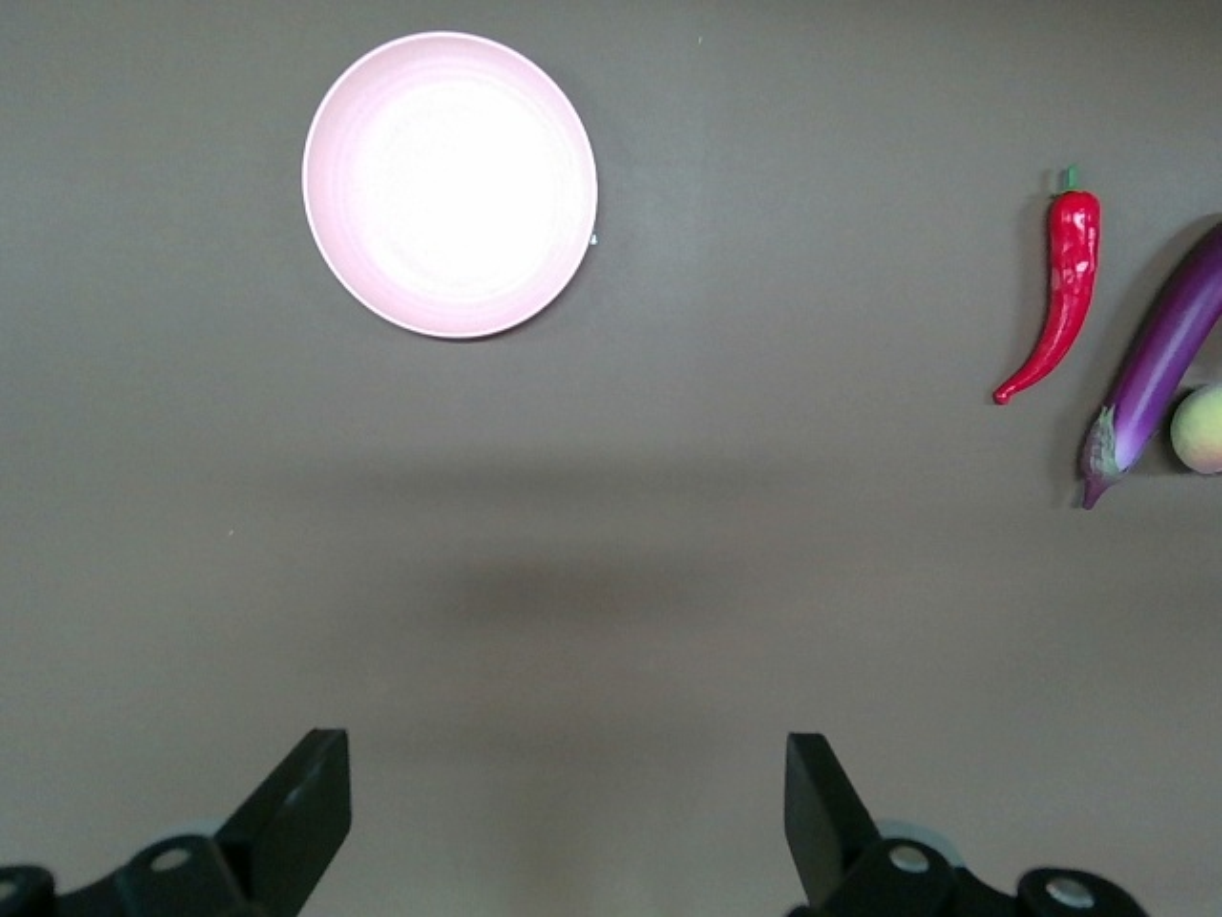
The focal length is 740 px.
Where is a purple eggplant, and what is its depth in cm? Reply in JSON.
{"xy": [1186, 314], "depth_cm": 54.0}
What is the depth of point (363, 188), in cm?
50.7
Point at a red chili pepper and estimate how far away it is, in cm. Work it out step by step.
Location: (1075, 209)
Edge pixels: (1030, 387), (1088, 193)
Span in pixels = √((1088 - 1030)² + (387 - 193)²) = 202 px
Real span ≈ 14.1 cm
Distance from the camera = focal length × real span / span in pixels = 740 × 14.1 / 202 = 51.7 cm
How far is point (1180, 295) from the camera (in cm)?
54.5
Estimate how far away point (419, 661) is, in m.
0.588
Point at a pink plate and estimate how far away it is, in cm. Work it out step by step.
Location: (451, 182)
Edge pixels: (304, 185), (596, 185)
Span in pixels = 596 - 304 = 292 px
Real span ≈ 19.7 cm
Distance from the camera = focal length × real span / span in pixels = 740 × 19.7 / 292 = 49.9 cm
